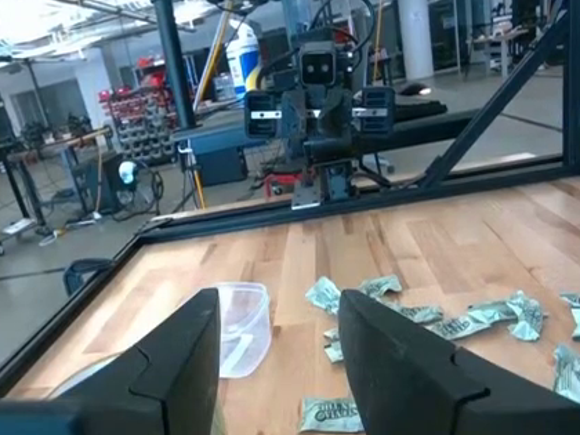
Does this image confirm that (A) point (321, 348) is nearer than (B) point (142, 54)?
Yes

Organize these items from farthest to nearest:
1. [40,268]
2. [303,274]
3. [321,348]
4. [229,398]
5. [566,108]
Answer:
[40,268]
[566,108]
[303,274]
[321,348]
[229,398]

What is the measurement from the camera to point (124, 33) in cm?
351.1

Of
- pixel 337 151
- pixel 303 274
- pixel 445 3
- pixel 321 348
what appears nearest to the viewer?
pixel 321 348

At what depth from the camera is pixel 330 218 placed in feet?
1.905

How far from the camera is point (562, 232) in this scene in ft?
1.432

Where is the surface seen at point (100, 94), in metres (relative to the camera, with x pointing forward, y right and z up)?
(3.586, -1.578, 1.022)

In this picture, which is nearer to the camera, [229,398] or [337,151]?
[229,398]

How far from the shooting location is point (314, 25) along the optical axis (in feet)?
1.885

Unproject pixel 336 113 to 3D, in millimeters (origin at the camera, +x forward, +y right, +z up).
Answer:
(547, 53, 123)

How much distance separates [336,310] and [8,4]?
4108 mm

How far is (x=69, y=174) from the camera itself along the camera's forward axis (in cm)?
327.7

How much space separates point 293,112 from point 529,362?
0.366 m

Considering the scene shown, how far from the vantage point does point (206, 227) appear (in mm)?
633

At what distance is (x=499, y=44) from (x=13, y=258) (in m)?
3.898

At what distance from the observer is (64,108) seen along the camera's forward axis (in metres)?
3.593

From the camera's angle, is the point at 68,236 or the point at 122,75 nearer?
the point at 68,236

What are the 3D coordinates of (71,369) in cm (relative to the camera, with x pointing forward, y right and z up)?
(39.6, -20.6, -14.3)

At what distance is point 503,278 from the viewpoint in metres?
0.393

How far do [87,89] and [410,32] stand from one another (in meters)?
2.594

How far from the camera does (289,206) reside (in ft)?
2.115

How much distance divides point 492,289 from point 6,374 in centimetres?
44.2

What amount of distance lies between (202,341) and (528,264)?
39.0 centimetres
